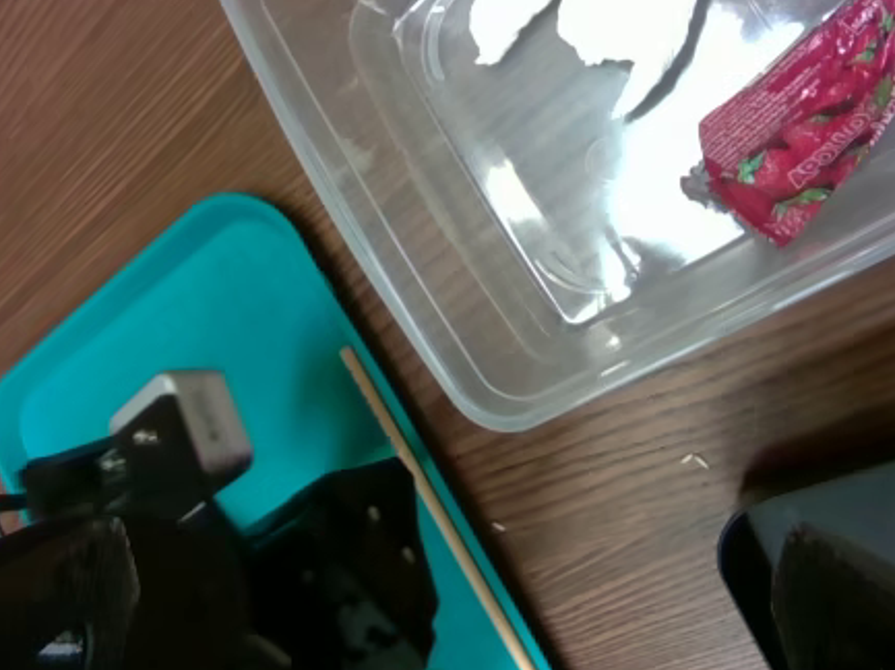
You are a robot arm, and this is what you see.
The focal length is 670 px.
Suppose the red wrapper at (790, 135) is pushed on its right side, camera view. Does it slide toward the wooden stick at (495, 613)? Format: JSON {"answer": "yes"}
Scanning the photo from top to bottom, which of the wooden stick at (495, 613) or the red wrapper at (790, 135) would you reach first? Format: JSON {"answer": "the red wrapper"}
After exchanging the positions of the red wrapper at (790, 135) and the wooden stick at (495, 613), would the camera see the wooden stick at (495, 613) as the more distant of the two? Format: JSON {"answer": "no"}
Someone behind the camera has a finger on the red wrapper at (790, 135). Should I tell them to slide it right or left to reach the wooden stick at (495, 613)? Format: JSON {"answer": "left"}
